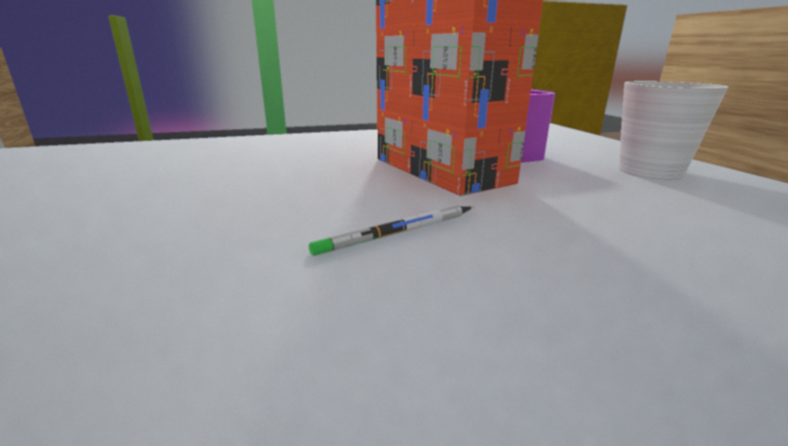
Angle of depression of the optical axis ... 23°
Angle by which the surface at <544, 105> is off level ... 90°
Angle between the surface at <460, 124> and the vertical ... 0°
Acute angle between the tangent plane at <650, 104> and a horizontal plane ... 82°
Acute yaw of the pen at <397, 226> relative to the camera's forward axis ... 57°
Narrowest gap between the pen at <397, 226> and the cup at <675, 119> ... 22.1 centimetres
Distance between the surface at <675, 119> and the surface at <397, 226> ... 31.0 centimetres
